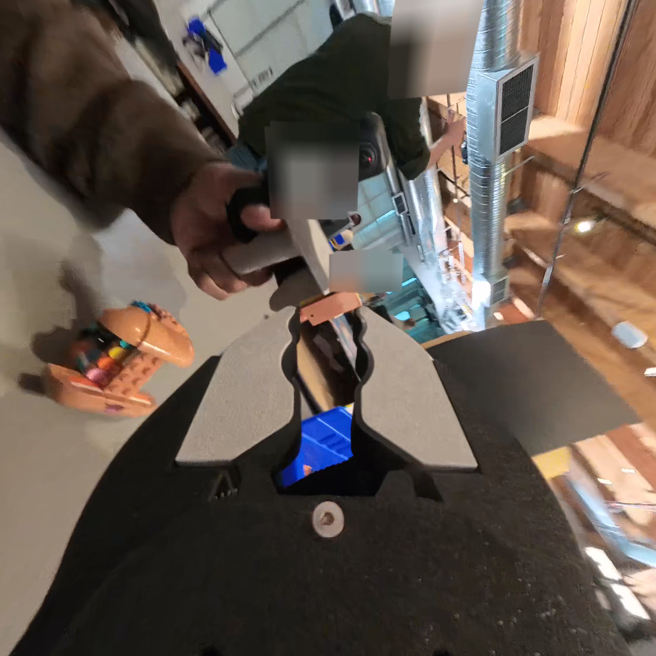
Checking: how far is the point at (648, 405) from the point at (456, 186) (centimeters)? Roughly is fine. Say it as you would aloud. Three hundred ninety-seven centimetres
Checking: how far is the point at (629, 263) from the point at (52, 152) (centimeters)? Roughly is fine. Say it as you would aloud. Four hundred thirty-three centimetres
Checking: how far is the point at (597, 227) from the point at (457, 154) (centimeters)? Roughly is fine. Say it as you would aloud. Two hundred fifty-five centimetres
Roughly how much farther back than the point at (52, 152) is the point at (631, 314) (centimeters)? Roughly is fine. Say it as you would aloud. Two hundred fifty-nine centimetres
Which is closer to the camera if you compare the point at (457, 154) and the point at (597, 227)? The point at (597, 227)
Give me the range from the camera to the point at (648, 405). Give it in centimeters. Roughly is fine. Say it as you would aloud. Three hundred thirty-four centimetres
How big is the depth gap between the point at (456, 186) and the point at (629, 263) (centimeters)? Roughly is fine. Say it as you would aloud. One hundred seventy-seven centimetres
